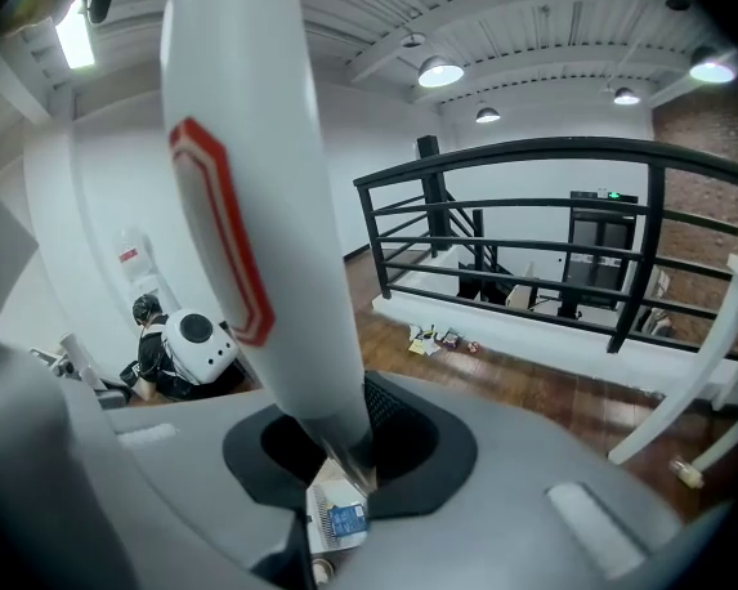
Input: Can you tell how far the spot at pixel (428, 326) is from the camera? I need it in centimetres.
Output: 122.2 centimetres.
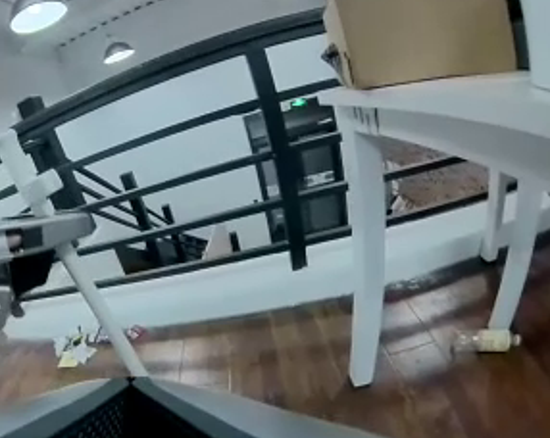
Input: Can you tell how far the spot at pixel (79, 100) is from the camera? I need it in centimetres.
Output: 80.6 centimetres.
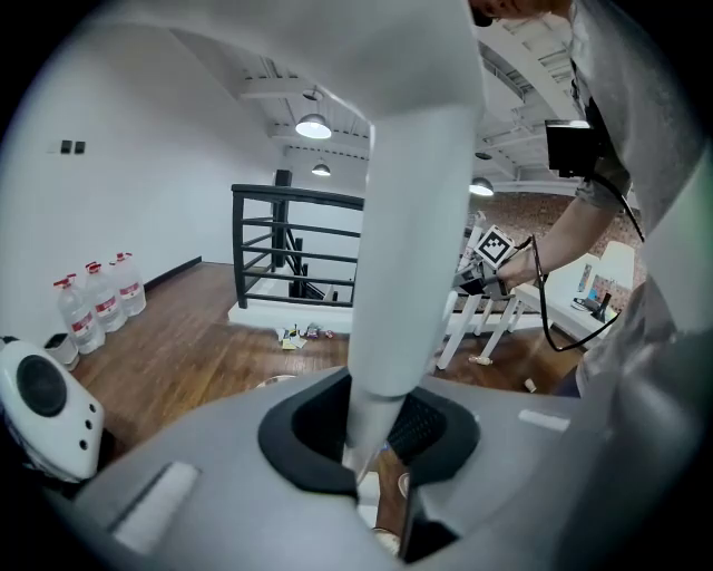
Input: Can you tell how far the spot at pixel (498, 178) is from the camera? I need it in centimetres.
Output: 328.4 centimetres.
